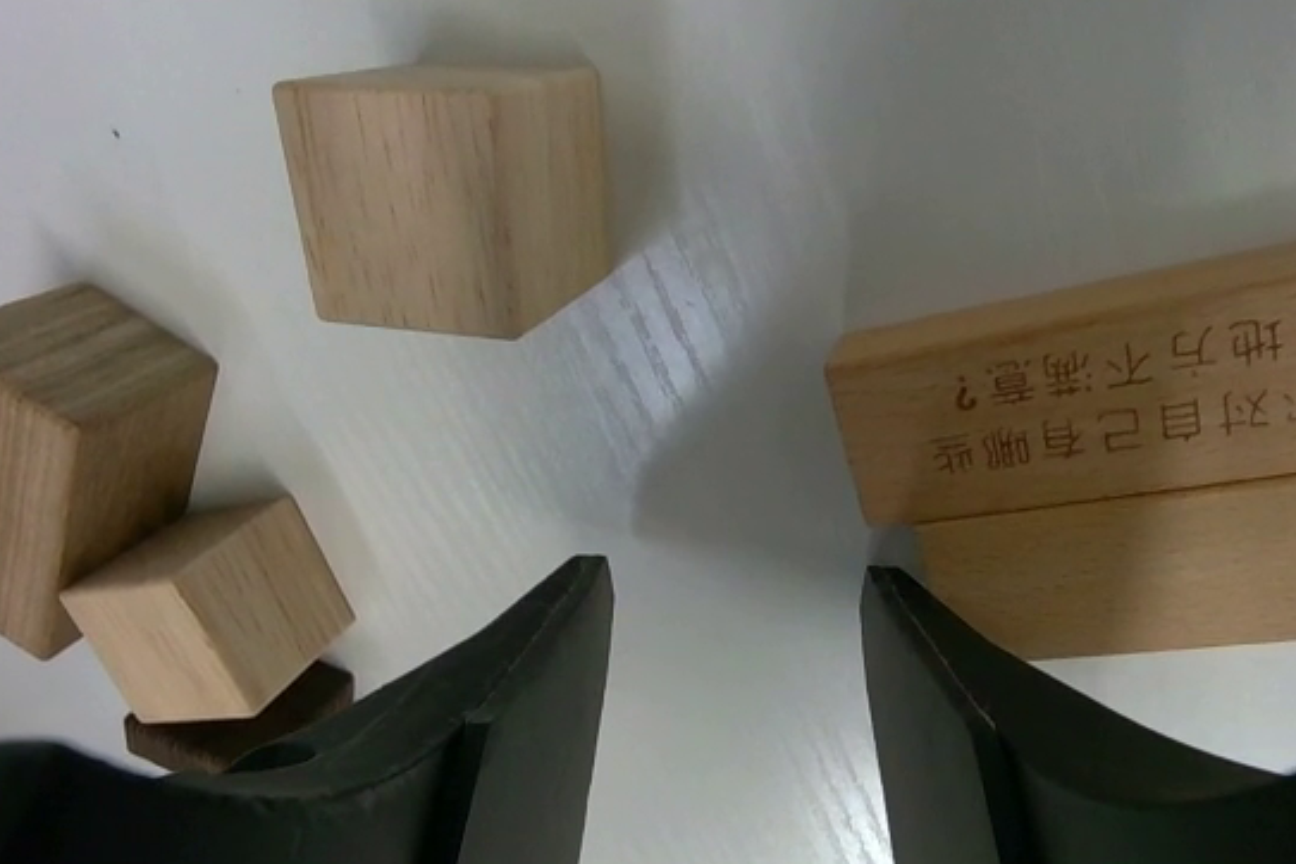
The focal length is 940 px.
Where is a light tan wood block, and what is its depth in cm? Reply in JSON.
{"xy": [449, 184], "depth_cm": 10.8}
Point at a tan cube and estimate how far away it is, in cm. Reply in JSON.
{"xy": [211, 614], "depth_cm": 15.8}
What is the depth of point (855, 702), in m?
0.162
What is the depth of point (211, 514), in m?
0.180
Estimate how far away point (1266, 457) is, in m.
0.112
